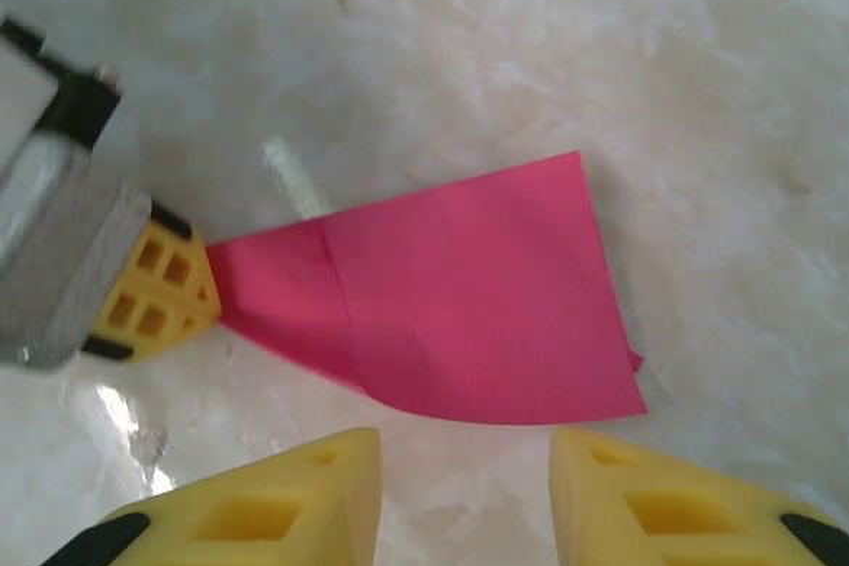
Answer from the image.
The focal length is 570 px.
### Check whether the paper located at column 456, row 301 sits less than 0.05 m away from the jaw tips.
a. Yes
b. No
b

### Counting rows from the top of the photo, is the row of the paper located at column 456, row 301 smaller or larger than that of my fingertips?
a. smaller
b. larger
a

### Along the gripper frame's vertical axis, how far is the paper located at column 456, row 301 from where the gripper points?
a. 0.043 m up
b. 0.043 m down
b

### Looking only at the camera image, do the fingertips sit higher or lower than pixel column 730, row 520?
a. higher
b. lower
a

